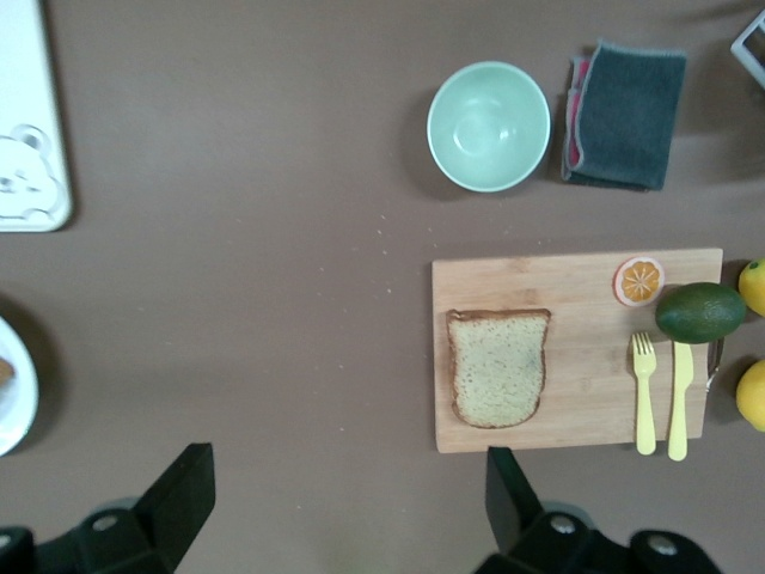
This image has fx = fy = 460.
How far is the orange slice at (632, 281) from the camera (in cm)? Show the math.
Physical size ≈ 5.8 cm
Edge pixels: (613, 281), (663, 281)
Size in the image = 663 - 613 = 50 px
Depth = focal length × physical size / size in the image = 460 × 5.8 / 50 = 53.4 cm
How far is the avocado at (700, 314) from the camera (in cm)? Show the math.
Physical size ≈ 6.3 cm
Edge pixels: (700, 282), (700, 342)
Size in the image = 342 - 282 = 60 px
Depth = focal length × physical size / size in the image = 460 × 6.3 / 60 = 48.3 cm
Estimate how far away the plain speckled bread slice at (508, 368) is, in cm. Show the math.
Physical size ≈ 10.7 cm
Edge pixels: (451, 369), (544, 368)
Size in the image = √((544 - 451)² + (369 - 368)²) = 93 px
Depth = focal length × physical size / size in the image = 460 × 10.7 / 93 = 52.9 cm
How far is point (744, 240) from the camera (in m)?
0.527
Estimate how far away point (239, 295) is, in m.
0.535
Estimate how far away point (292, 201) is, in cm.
51.2
